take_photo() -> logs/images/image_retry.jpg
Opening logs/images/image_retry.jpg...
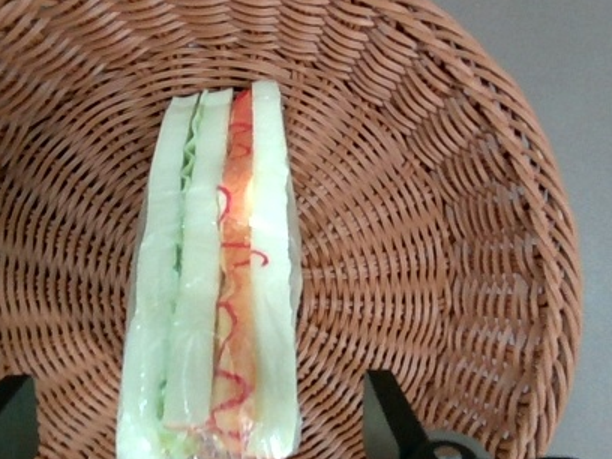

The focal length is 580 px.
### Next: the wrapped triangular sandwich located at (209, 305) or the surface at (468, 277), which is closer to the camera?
wrapped triangular sandwich located at (209, 305)

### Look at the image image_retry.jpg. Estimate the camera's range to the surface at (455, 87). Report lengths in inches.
8.9

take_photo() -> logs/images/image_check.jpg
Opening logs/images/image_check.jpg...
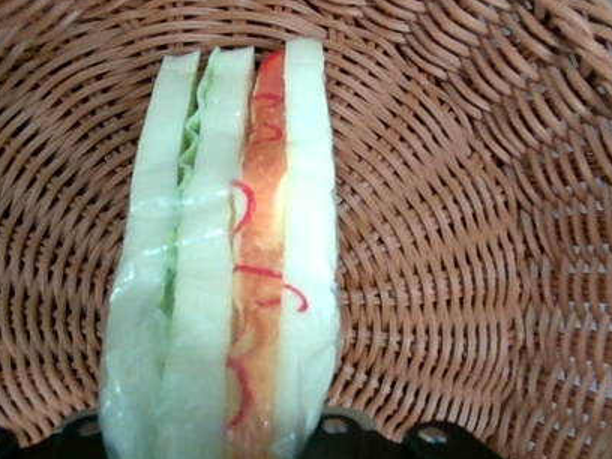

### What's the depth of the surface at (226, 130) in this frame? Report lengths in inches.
5.6

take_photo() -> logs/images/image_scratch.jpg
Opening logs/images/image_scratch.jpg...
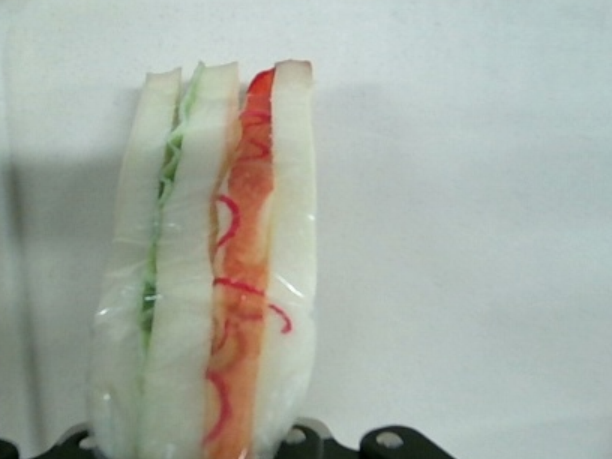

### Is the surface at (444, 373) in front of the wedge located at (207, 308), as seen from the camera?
No.

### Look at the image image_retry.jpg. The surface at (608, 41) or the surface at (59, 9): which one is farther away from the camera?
surface at (608, 41)

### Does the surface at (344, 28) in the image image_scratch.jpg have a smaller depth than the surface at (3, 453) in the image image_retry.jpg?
No.

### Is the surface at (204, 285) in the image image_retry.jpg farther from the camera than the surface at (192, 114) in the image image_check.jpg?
Yes.

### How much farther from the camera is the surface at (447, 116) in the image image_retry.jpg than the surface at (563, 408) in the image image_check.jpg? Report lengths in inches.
1.4

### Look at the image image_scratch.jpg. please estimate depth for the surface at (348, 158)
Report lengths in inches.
8.8

